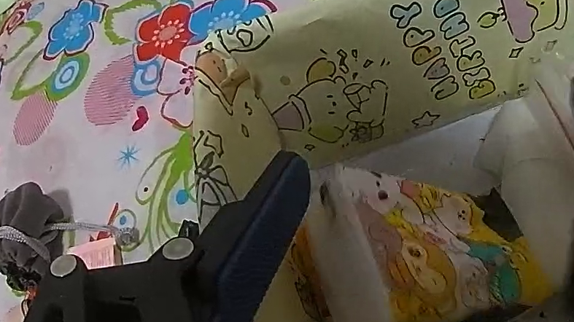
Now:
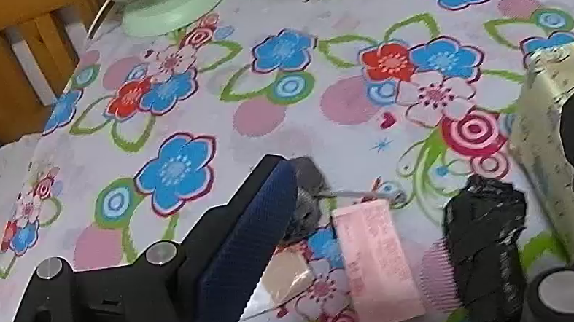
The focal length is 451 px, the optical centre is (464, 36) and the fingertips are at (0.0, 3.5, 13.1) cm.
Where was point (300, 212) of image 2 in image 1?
[22, 256]
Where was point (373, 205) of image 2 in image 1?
[101, 246]
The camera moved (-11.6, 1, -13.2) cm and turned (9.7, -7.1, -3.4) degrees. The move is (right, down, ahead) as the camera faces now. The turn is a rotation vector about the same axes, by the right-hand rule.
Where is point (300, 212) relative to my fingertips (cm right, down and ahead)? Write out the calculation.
In image 1: (22, 256)
Lens distortion: too large to triangulate
Depth ~ 26.0 cm
Right of the camera ~ -10.5 cm
Down from the camera ~ 11.3 cm
From the fingertips = (right, down, depth) - fingertips = (-10.5, 11.3, 26.0) - (0.0, 3.5, 13.1) = (-10.5, 7.8, 12.9) cm
If I closed now, would that point be between the fingertips? no
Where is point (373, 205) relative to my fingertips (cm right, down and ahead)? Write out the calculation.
In image 1: (101, 246)
Lens distortion: too large to triangulate
Depth ~ 29.3 cm
Right of the camera ~ -6.3 cm
Down from the camera ~ 11.8 cm
From the fingertips = (right, down, depth) - fingertips = (-6.3, 11.8, 29.3) - (0.0, 3.5, 13.1) = (-6.3, 8.3, 16.2) cm
If I closed now, would that point be between the fingertips? no
